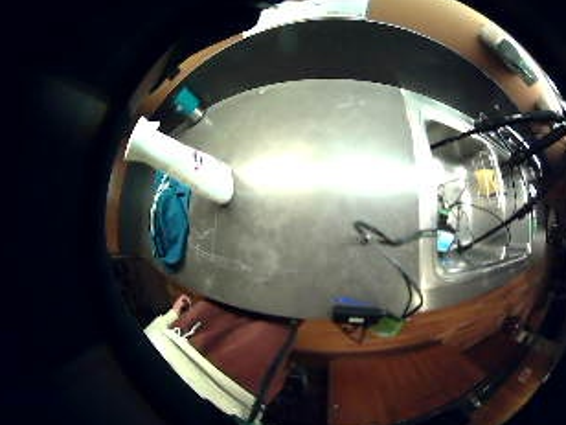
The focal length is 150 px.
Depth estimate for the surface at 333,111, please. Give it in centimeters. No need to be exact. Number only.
27
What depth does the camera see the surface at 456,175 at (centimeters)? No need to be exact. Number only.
21
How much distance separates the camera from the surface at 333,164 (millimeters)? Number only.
260
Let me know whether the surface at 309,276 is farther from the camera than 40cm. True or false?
false
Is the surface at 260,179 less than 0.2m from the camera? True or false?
false
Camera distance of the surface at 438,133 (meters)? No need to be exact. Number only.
0.20
